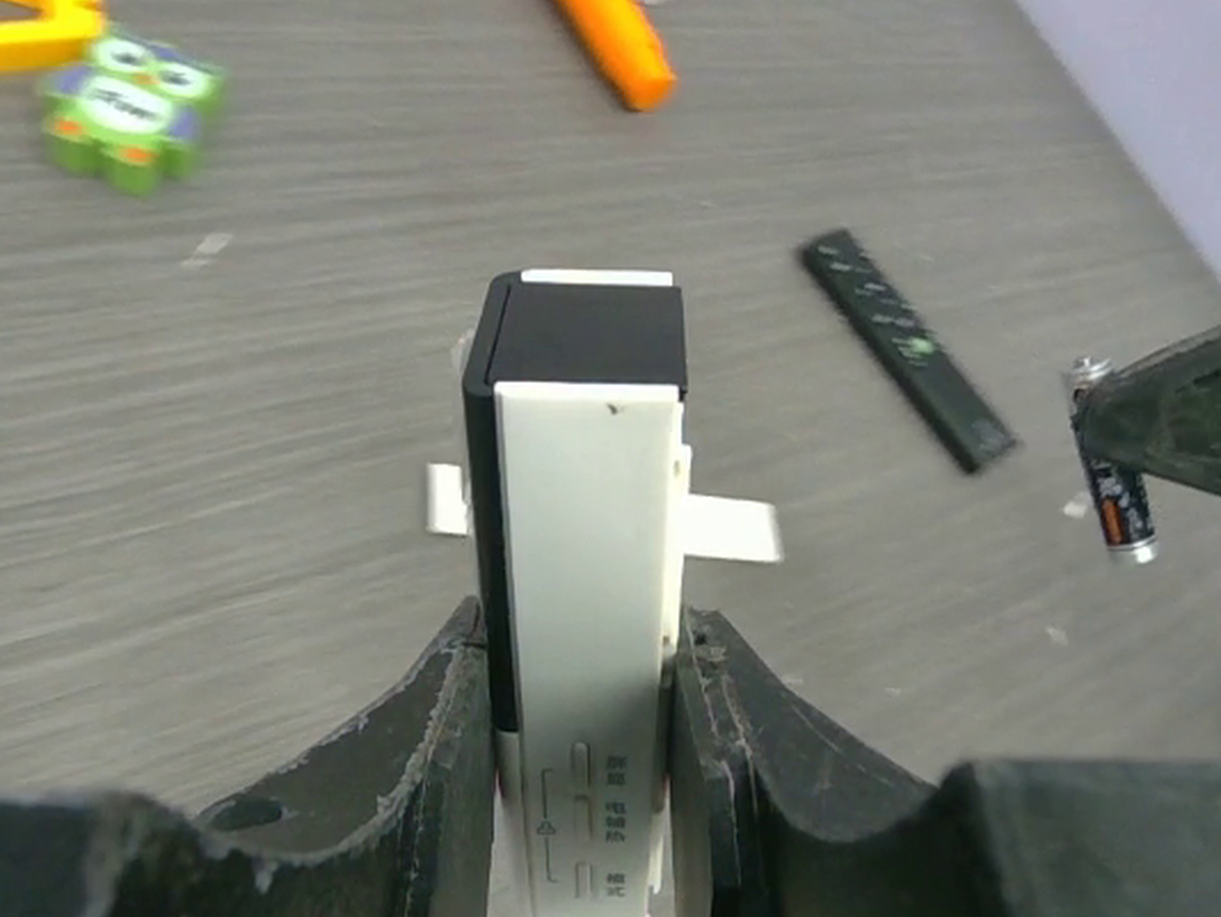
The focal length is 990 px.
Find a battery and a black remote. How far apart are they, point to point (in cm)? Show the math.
Battery: pixel (1119, 492), depth ≈ 19.6 cm
Black remote: pixel (883, 321), depth ≈ 51.5 cm
Difference in the image plane ≈ 10.2 cm
Depth difference = 51.5 − 19.6 = 31.9 cm
Straight-line distance = √(difference in the image plane² + depth difference²) = √(10.2² + 31.9²) = 33.5 cm
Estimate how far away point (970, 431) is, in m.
0.505
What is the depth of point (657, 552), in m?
0.107
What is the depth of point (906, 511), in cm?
47.8
